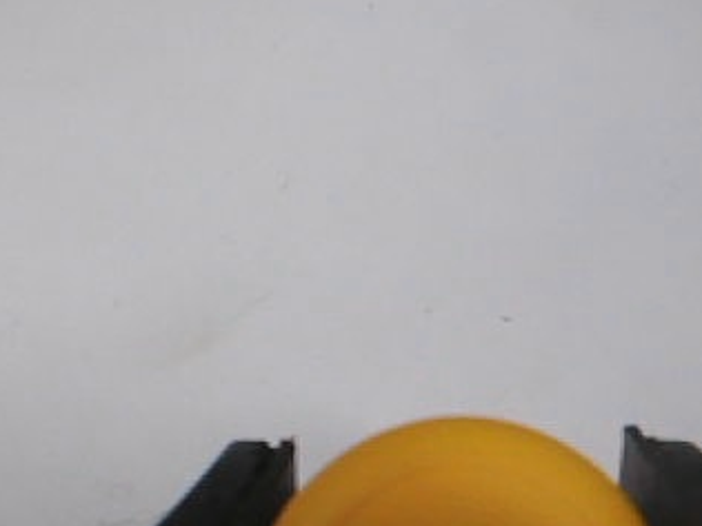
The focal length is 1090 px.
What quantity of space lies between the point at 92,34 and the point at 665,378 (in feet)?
0.38

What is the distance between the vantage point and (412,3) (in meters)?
0.20

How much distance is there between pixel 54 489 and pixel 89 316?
2.7cm

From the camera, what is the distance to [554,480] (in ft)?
0.33

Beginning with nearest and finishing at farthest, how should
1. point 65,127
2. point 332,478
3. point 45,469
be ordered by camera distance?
point 332,478 → point 45,469 → point 65,127

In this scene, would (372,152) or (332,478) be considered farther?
(372,152)

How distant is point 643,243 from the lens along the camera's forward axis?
0.615 ft

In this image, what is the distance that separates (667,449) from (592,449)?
0.06m

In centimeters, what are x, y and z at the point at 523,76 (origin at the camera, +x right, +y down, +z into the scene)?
(3.2, -3.4, 19.8)

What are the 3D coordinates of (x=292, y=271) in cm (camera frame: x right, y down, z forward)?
(-1.0, 0.1, 18.3)

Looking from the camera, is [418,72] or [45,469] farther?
[418,72]

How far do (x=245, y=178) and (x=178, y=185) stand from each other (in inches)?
0.44

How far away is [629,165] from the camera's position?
0.633ft

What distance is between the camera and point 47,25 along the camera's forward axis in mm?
197

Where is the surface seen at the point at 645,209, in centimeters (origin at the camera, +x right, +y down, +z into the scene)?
(5.2, -0.9, 19.0)

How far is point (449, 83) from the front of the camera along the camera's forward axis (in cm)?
19.7

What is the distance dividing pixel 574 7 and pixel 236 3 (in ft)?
0.21

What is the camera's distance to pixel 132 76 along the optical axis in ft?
0.64

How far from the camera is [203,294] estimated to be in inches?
7.11

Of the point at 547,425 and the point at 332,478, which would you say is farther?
the point at 547,425

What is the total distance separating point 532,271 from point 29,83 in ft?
0.30

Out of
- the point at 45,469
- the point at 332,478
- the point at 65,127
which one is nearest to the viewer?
the point at 332,478

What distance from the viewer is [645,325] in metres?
0.18
